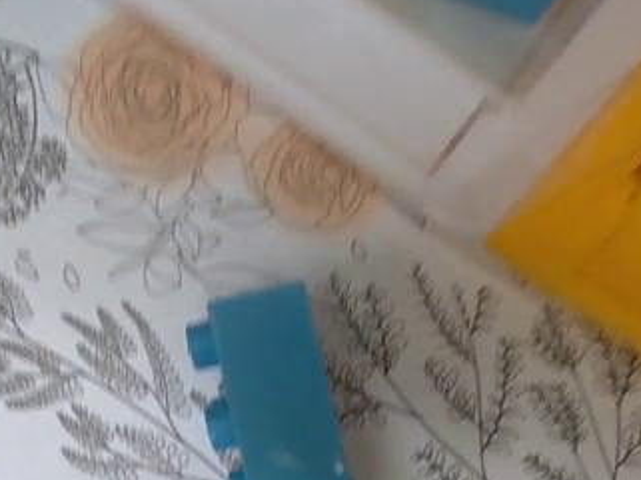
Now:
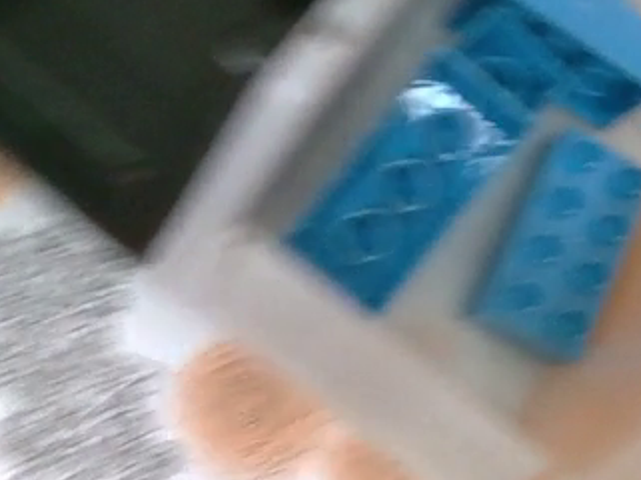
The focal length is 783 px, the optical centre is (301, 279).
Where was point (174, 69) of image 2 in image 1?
out of view
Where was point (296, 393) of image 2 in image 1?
[213, 76]
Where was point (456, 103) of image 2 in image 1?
out of view
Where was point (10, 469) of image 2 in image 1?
out of view
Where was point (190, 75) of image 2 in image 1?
out of view
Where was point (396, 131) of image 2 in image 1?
out of view
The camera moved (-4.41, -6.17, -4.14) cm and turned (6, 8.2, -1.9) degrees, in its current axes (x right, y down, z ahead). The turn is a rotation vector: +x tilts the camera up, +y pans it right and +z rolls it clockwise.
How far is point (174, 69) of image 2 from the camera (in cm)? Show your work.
In image 1: out of view, so can't triangulate
Depth ≈ 22.9 cm
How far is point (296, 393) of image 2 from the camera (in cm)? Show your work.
In image 1: (213, 76)
Lens distortion: small
With the camera's turn undone = (213, 76) rotated by (-6, -8.2, 1.9) degrees = (106, 153)
Parallax in y = 153 - 393 = -240 px
Pixels from centre = 153 - 279 = -126 px
Depth = (focal length * move down - pixels from centre * move ahead) / parallax = (783 * (-6.17) - (-126) * (-4.14)) / (-240) = (-4831.11 - 521.64) / (-240) = -5352.75 / (-240) = 22.3 cm
